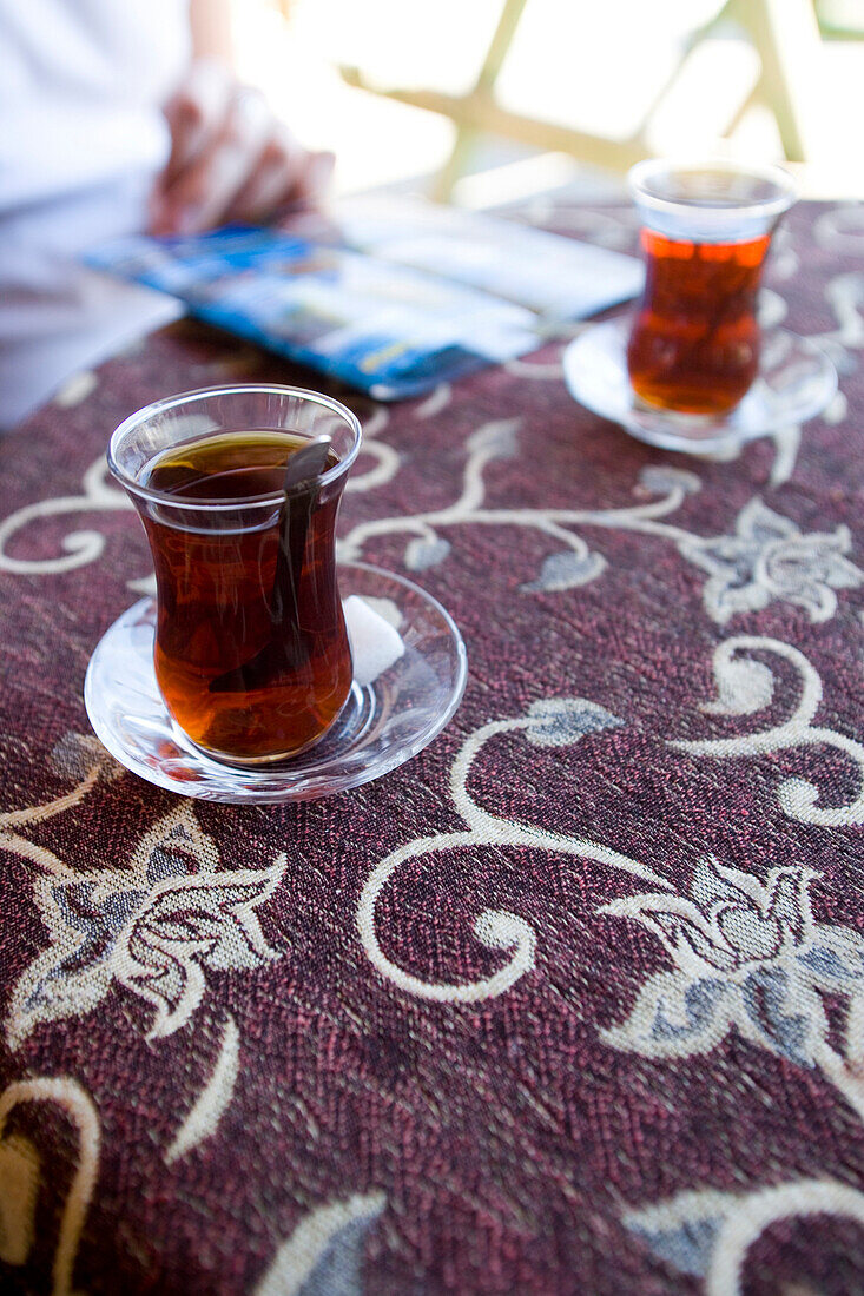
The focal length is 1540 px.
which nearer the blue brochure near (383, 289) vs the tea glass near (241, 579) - the tea glass
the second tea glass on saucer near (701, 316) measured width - 9.4 cm
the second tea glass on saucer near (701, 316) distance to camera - 49.1 cm
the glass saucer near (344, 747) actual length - 9.5 cm
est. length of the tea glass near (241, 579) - 9.2 cm
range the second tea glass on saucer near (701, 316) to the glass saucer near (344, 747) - 20.0 cm
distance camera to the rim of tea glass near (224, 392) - 38.9 cm
